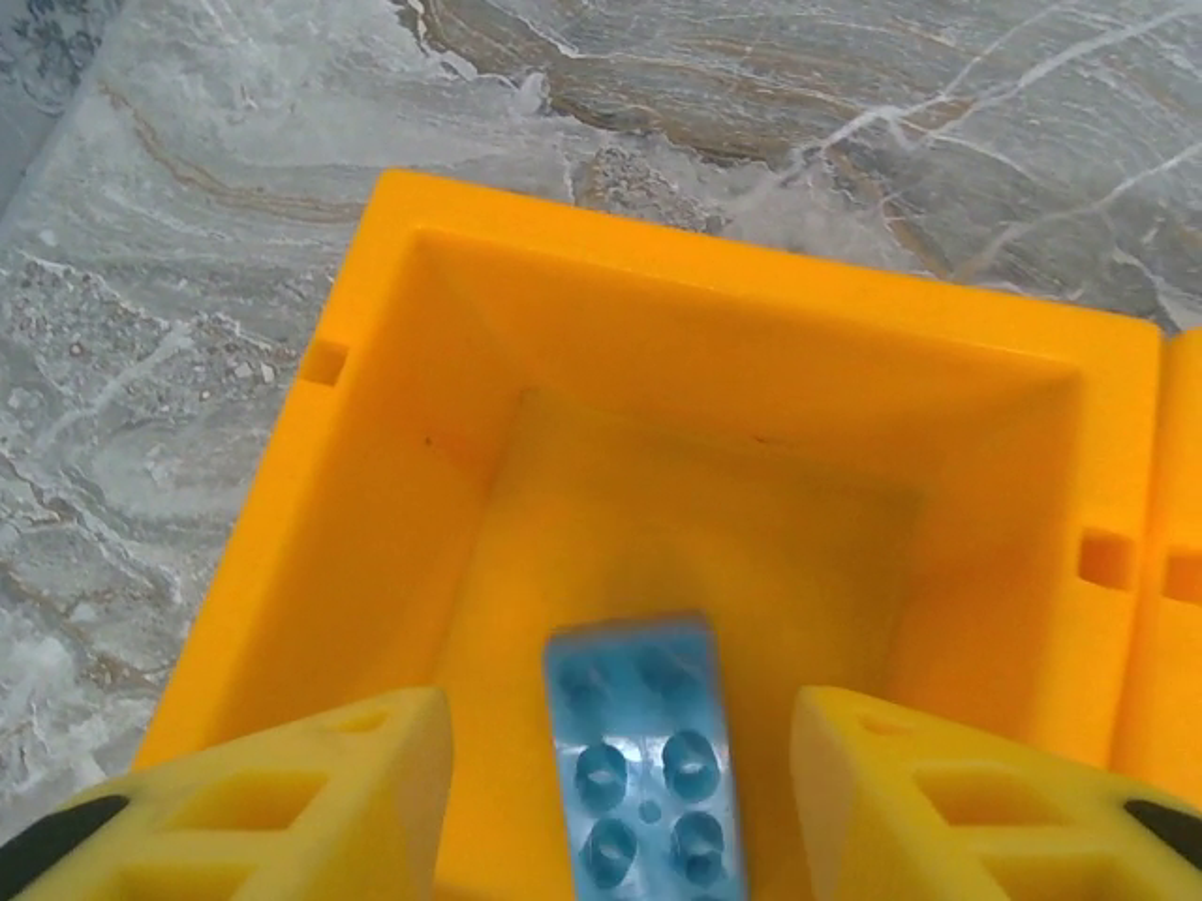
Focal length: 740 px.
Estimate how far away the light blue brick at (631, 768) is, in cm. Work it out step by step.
Physical size ≈ 3.4 cm
Edges: (558, 778), (731, 755)
Size in pixels = √((731 - 558)² + (778 - 755)²) = 175 px
Depth = focal length × physical size / size in pixels = 740 × 3.4 / 175 = 14.4 cm
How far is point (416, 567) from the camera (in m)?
0.144
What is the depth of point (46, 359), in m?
0.213
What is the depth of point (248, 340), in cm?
20.7
